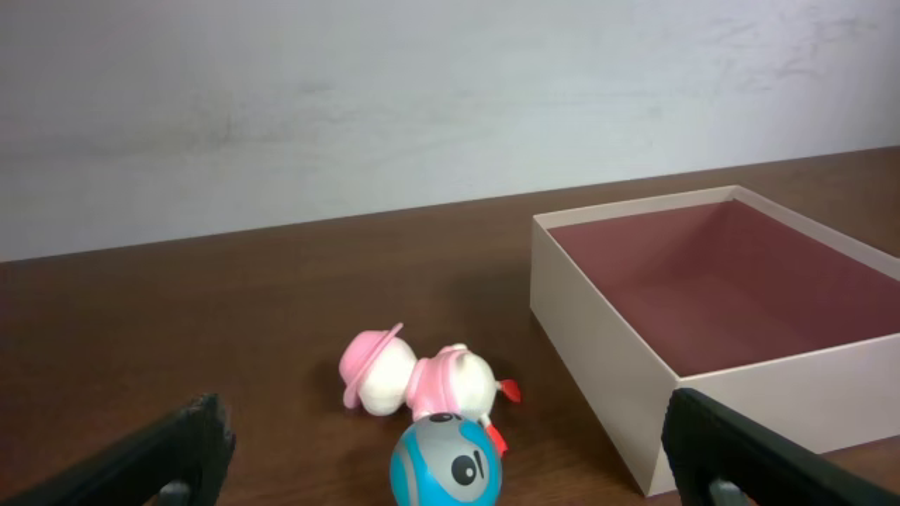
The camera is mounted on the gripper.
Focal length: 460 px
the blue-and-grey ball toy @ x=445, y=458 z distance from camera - 21.9 centimetres.
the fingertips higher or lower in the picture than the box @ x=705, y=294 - Lower.
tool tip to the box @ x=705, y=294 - 39.2 centimetres.
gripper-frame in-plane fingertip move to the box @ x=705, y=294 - 23.0 centimetres to the right / 14.2 centimetres down.
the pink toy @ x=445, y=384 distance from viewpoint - 28.4 centimetres.
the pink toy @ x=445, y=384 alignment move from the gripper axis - 0.4 centimetres to the left / 12.6 centimetres down.
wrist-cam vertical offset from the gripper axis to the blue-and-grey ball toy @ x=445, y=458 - 11.3 centimetres down.
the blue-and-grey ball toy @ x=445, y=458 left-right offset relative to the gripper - 0.3 centimetres to the left.
